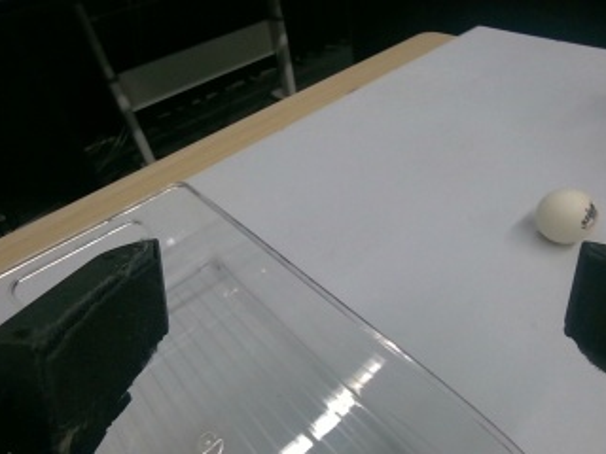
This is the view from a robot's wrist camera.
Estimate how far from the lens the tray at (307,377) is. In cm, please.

That's 25.3 cm.

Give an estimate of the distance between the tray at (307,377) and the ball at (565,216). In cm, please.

Around 20.5 cm, point to point.

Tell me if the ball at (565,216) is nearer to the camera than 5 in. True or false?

false

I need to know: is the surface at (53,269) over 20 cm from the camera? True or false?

true

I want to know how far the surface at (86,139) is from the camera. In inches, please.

The surface at (86,139) sits about 66.2 in away.

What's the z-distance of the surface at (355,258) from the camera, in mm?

The depth is 320 mm.

